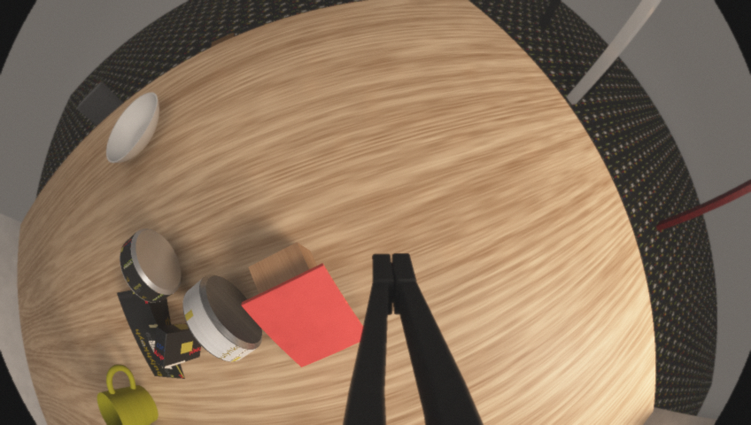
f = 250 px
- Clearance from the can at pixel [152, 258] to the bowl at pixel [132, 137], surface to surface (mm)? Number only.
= 167
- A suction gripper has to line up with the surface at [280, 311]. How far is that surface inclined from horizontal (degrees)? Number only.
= 38
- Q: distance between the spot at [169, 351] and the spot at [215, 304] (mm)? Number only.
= 97
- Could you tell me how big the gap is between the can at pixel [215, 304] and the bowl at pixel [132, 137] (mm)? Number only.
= 277
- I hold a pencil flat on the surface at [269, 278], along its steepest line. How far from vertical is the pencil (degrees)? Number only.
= 90
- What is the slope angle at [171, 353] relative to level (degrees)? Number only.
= 90
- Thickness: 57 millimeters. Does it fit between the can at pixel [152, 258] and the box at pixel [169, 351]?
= nope
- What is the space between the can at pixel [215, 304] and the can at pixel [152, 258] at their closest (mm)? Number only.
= 46
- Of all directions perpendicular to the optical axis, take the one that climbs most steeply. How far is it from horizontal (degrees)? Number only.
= 17
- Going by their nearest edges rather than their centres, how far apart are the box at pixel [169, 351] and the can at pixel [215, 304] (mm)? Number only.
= 44
